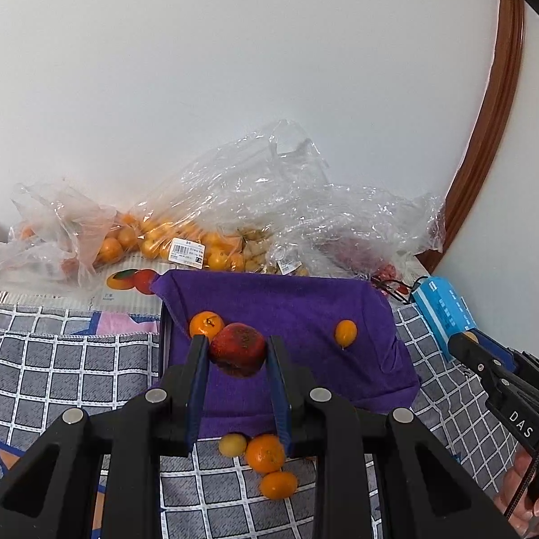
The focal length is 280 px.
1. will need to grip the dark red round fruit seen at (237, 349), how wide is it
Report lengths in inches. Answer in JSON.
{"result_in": 0.9}
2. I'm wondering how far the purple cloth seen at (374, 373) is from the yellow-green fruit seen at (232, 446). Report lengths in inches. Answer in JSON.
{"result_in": 8.9}
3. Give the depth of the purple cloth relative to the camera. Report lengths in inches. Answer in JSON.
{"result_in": 13.1}
